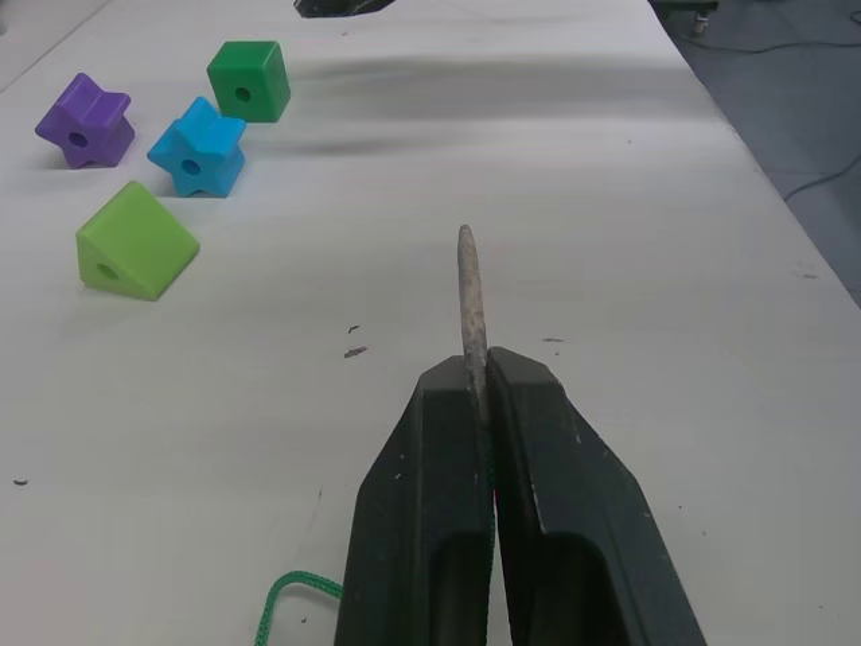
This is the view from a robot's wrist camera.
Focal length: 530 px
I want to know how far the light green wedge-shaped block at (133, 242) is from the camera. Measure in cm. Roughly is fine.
Approximately 18 cm
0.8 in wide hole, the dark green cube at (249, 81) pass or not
Nope
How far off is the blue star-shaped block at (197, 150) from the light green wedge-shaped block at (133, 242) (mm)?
Approximately 50 mm
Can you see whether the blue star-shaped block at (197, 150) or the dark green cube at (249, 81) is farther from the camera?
The dark green cube
